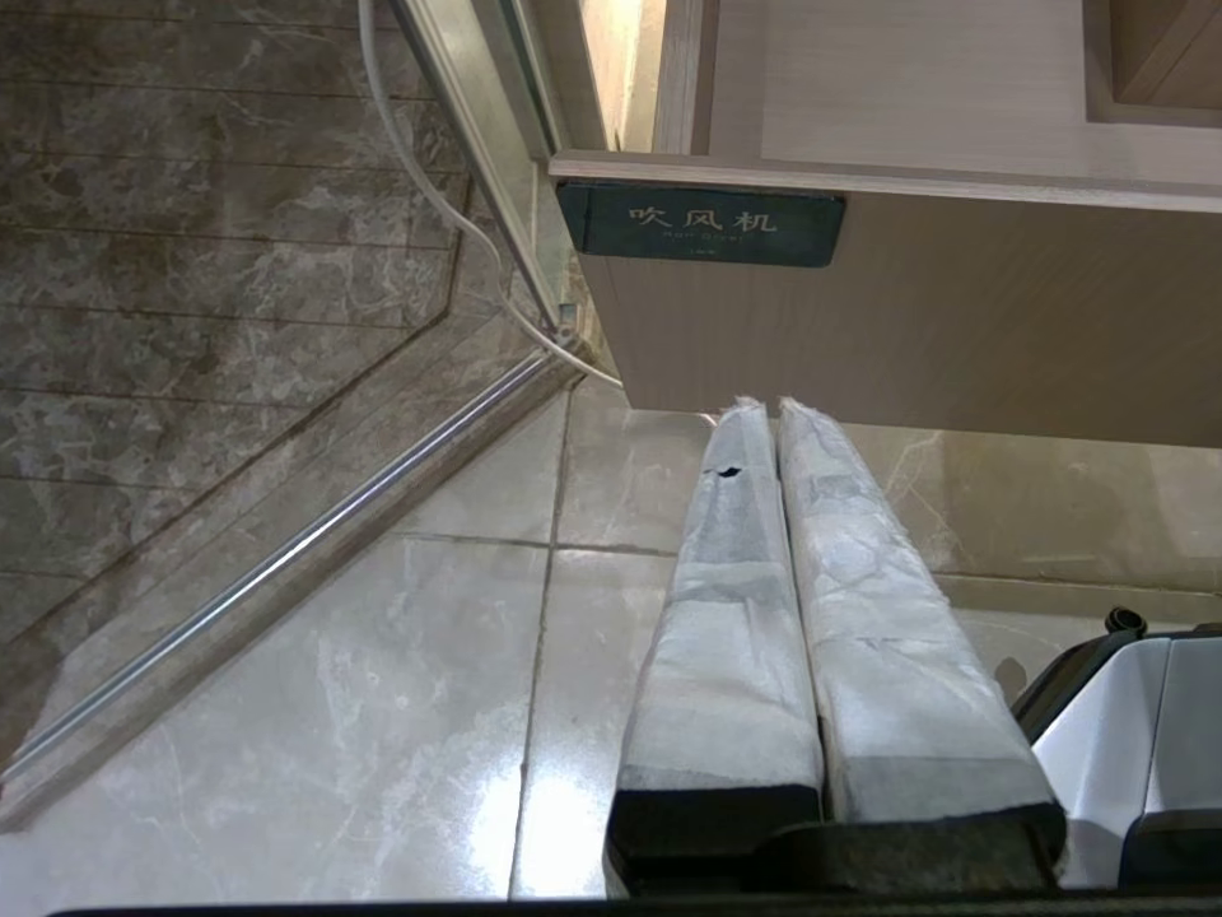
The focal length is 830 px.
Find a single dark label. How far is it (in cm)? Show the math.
Position in the image: (703, 226)
Edges: (564, 216), (841, 231)
Apparent size = sqrt((841 - 564)^2 + (231 - 216)^2) = 277 px
True size: about 9.6 cm
Depth = focal length * true size / apparent size = 830 * 9.6 / 277 = 28.8 cm
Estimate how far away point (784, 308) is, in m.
0.358
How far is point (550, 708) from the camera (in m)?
0.663
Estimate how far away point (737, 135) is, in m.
0.498
